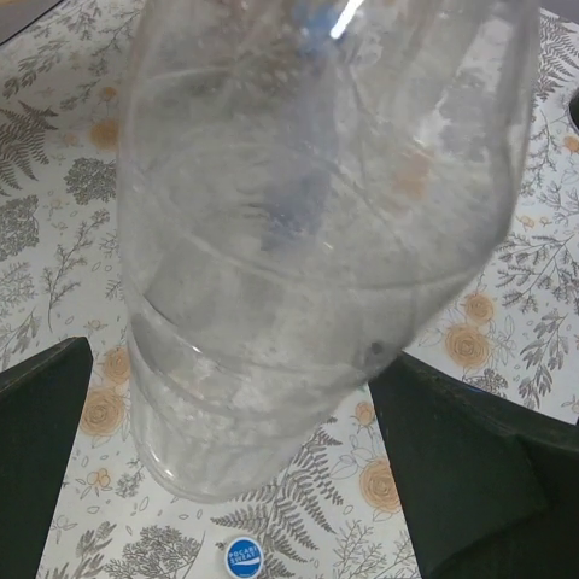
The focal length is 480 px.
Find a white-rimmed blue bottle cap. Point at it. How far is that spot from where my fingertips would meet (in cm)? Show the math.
Where the fingertips would meet: pixel (227, 351), depth ~ 14.9 cm
White-rimmed blue bottle cap: pixel (245, 561), depth ~ 33.7 cm
Forward = object depth - fingertip depth = 33.7 - 14.9 = 18.8 cm
Right of the fingertips ~ 1.1 cm
Down from the fingertips ~ 17.4 cm
Distance = sqrt(forward**2 + right**2 + down**2) = sqrt(18.8**2 + 1.1**2 + 17.4**2) = 25.6 cm
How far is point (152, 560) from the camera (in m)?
0.348
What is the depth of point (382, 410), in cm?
13.4
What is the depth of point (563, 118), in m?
0.536
